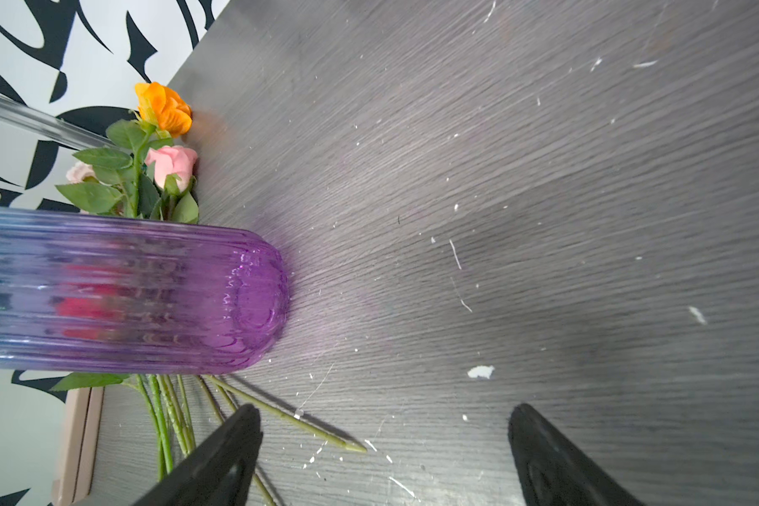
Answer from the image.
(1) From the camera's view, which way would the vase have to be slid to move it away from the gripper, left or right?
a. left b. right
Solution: a
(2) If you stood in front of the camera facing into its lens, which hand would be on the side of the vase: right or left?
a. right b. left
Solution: a
